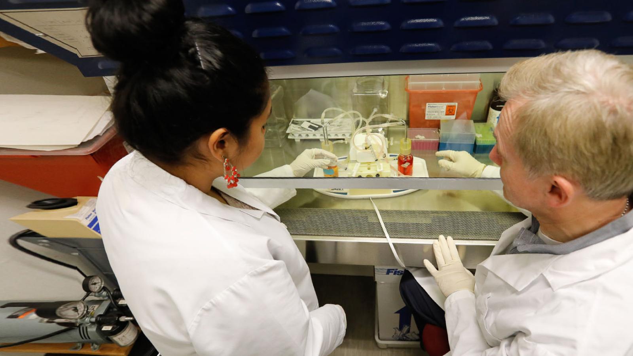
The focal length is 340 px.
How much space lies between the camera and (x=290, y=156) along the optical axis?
1.36 meters

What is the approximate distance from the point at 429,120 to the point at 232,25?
82 centimetres

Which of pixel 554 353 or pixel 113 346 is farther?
pixel 113 346

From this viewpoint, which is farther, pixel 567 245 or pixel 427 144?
pixel 427 144

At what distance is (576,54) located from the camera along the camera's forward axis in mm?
678

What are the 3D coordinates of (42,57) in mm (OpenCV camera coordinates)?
(-1156, -510, 1418)

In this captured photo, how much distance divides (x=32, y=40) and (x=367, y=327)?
6.42 ft

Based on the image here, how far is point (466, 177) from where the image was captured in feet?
3.90

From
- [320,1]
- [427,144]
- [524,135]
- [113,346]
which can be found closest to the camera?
[524,135]

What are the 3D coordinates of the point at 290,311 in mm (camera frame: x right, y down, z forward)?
(-61, 312, 783)

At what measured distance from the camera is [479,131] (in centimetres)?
129

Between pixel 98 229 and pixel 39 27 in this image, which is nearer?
pixel 39 27

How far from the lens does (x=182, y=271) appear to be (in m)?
0.68

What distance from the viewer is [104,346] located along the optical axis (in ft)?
5.35

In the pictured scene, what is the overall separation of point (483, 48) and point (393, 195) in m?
0.62

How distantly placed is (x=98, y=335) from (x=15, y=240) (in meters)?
0.57

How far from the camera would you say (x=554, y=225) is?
0.81m

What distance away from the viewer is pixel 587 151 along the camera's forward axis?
61 cm

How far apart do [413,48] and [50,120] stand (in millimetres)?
1288

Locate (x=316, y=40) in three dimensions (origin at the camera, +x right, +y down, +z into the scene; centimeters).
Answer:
(0, -39, 95)

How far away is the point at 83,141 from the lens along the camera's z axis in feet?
3.92

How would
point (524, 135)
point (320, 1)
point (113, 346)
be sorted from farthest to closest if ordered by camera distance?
point (113, 346) > point (320, 1) > point (524, 135)

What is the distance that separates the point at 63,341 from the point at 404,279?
1561mm
